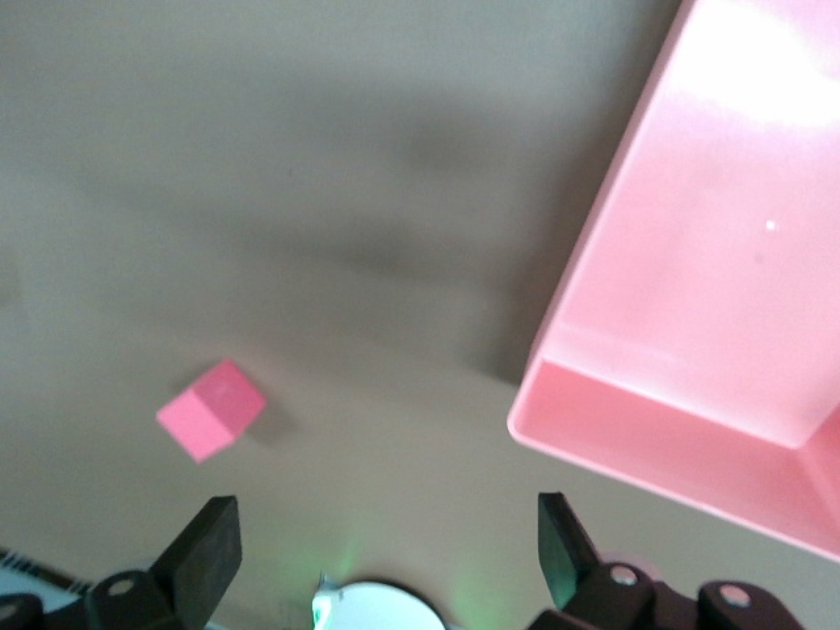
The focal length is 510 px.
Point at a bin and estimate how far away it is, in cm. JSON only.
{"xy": [630, 328], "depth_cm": 38.5}
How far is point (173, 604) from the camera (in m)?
0.11
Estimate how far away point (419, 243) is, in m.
0.40
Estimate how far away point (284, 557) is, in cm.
61.3
